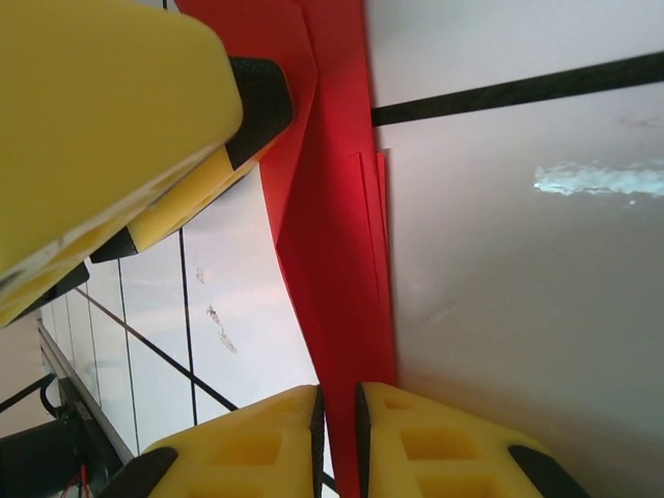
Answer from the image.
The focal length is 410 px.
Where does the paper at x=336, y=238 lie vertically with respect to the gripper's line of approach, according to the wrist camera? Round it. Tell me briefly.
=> Roughly 3 cm up.
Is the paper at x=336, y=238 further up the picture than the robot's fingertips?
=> Yes.
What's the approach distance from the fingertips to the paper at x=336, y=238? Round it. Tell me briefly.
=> Still 2 cm.
